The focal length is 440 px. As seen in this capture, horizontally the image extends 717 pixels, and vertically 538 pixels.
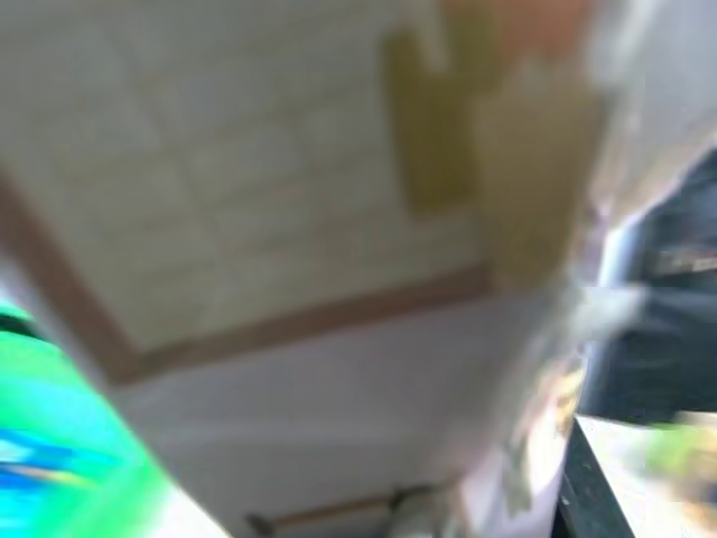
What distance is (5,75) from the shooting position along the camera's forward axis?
0.041 metres

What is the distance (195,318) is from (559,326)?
4.6 centimetres

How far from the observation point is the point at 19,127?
4.3 centimetres

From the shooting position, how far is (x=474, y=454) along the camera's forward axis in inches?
2.41

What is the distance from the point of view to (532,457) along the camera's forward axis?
6.8cm

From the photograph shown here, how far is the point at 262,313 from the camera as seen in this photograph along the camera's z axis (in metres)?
0.052

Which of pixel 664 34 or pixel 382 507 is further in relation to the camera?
pixel 664 34

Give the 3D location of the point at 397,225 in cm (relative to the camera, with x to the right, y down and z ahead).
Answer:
(0.4, -0.5, 4.9)

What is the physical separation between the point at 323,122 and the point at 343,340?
0.97 inches

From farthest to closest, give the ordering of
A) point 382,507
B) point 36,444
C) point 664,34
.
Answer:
point 36,444, point 664,34, point 382,507

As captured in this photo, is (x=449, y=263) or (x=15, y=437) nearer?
(x=449, y=263)

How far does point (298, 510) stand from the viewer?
0.203 feet

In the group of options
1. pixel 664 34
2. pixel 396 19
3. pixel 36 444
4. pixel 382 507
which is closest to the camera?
pixel 396 19

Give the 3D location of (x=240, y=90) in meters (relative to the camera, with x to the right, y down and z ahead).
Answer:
(-0.012, -0.018, 0.043)

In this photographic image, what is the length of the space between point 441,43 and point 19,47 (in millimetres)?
40

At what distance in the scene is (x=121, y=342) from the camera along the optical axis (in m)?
0.052

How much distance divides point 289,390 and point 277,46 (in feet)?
0.125

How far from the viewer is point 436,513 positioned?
6.1 centimetres

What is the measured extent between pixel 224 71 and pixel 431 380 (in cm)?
4.2

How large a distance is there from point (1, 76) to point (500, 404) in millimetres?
66

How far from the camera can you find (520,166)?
1.90 inches

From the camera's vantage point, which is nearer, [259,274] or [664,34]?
[259,274]

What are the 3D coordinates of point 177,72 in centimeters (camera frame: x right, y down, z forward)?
(-1.7, -1.9, 4.2)
